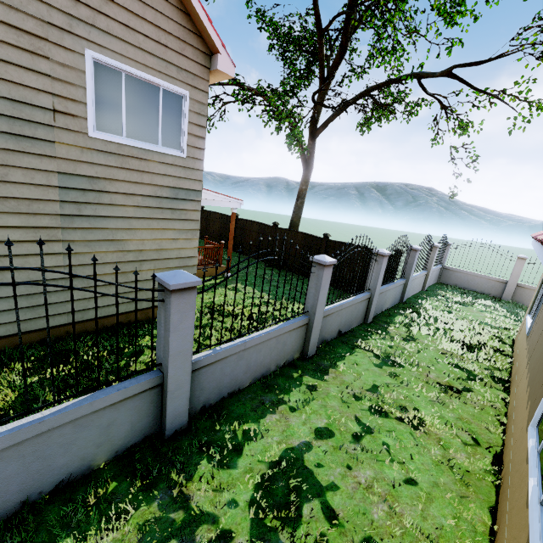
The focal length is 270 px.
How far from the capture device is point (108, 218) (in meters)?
5.68

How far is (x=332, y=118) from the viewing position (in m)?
11.8

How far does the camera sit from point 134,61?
5254mm

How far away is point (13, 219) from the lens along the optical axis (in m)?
4.63

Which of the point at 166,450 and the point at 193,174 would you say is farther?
the point at 193,174

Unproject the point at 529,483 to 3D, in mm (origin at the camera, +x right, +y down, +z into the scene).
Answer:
(2514, 2066, 2650)

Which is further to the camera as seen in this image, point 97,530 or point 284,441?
point 284,441

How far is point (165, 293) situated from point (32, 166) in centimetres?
368

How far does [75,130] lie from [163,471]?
18.7 ft

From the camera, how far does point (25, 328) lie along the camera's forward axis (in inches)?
204

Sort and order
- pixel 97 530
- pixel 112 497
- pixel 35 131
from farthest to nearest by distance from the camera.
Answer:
pixel 35 131 → pixel 112 497 → pixel 97 530

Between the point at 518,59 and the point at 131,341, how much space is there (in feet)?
43.9

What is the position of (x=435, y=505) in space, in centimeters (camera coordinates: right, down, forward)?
(208, 296, 344)

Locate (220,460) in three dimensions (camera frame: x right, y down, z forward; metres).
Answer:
(-0.68, 2.52, 3.62)

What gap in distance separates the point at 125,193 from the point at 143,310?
112 inches

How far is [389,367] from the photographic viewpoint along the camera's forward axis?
20.9ft

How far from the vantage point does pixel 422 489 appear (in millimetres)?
3623

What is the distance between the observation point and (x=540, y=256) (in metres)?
3.66

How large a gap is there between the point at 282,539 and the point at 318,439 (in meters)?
1.43

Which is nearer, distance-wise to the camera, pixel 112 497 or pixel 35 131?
pixel 112 497

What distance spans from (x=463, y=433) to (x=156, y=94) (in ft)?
28.7

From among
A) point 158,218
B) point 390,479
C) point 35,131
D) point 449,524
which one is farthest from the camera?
point 158,218

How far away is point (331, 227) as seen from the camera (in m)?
47.3
